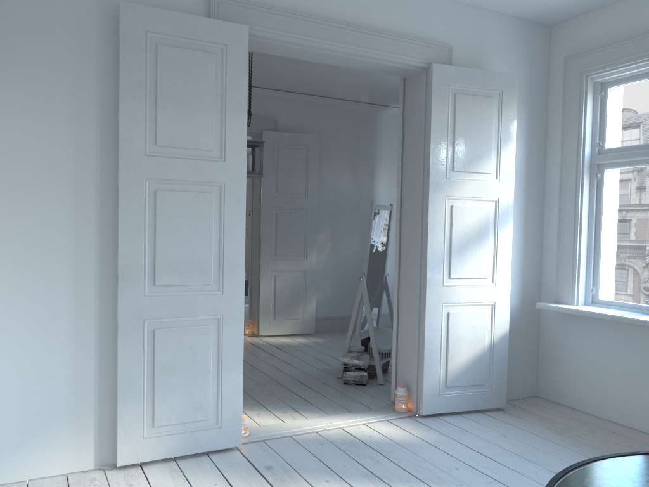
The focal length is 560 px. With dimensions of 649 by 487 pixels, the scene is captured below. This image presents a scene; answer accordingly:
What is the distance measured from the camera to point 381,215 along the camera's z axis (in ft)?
15.8

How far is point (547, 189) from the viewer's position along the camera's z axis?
426 cm

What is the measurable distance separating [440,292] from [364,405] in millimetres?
1003

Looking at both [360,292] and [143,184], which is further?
[360,292]

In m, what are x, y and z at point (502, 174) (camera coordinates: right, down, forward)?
(1.23, -0.55, 3.87)

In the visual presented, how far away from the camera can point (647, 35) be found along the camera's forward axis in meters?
3.50

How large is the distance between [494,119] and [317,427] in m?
2.35

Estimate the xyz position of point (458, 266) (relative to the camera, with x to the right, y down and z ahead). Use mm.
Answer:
(906, 82, 3797)

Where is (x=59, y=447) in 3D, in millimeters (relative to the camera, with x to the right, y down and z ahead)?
(-1317, 961, 2791)

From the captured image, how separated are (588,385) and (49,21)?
3.97 metres

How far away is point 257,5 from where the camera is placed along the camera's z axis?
3.13 m

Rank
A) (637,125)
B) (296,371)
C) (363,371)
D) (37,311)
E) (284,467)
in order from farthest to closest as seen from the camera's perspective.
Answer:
(296,371) → (363,371) → (637,125) → (284,467) → (37,311)

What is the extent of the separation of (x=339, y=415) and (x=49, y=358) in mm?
1856

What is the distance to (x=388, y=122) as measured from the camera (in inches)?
283

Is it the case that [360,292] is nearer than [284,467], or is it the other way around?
[284,467]

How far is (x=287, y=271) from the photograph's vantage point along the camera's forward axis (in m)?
6.50

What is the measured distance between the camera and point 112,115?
2.83 m

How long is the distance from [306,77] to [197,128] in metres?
3.12

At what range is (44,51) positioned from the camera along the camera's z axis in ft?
8.79

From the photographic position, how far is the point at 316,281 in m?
6.82

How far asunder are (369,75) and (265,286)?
2559 millimetres

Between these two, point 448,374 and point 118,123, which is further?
point 448,374

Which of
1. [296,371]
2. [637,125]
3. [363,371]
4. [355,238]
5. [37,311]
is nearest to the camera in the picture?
[37,311]
